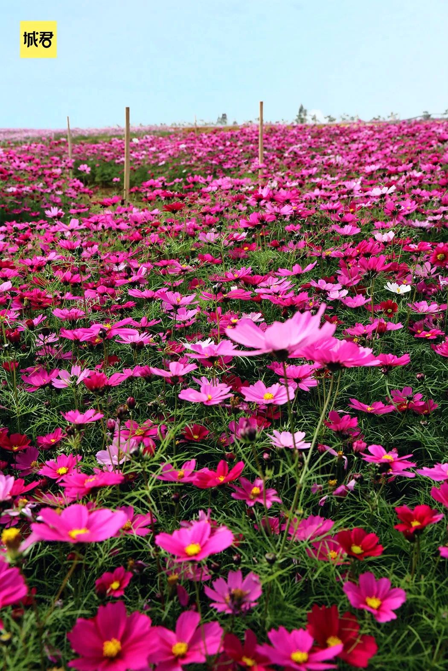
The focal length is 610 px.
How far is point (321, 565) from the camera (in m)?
0.670
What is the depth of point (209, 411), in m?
0.964
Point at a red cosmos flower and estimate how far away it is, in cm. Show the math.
Position in the image: (217, 475)
Opposite edges: (193, 483), (244, 466)
Span in pixels = √((244 - 193)² + (483 - 466)²) = 54 px
Actual span ≈ 6.3 cm
Depth = focal length × actual span / span in pixels = 610 × 6.3 / 54 = 71.2 cm
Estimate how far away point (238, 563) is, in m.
0.721
